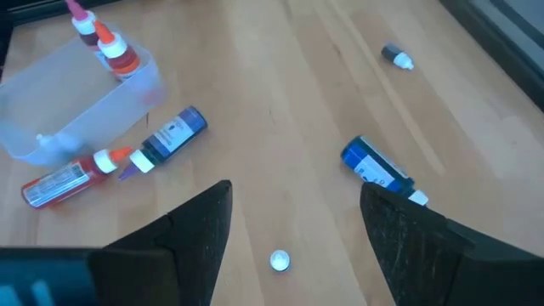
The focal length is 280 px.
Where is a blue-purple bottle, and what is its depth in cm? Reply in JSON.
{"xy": [170, 135], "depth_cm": 32.6}
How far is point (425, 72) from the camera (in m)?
0.38
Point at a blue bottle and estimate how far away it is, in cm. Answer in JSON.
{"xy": [379, 173], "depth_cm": 28.4}
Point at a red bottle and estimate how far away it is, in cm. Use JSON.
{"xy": [65, 184], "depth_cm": 31.2}
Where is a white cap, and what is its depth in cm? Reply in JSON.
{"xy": [279, 260], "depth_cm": 24.9}
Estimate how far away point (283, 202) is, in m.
0.31
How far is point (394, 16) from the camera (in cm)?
43.1
